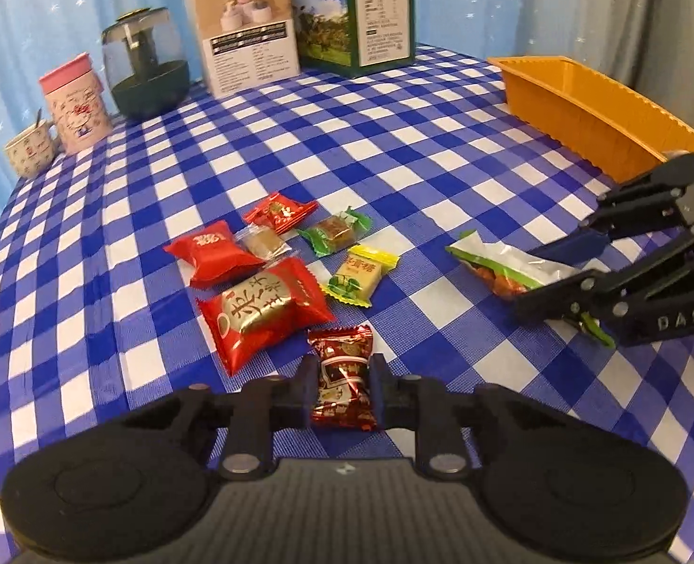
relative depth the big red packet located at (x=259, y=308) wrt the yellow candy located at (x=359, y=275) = -1.2 in
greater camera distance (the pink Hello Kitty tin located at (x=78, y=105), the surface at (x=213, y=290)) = the pink Hello Kitty tin located at (x=78, y=105)
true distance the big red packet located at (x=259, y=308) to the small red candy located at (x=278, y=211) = 3.4 in
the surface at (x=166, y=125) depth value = 15.0 in
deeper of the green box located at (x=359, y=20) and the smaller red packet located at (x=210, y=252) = the green box
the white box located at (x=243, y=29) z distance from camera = 14.6 in
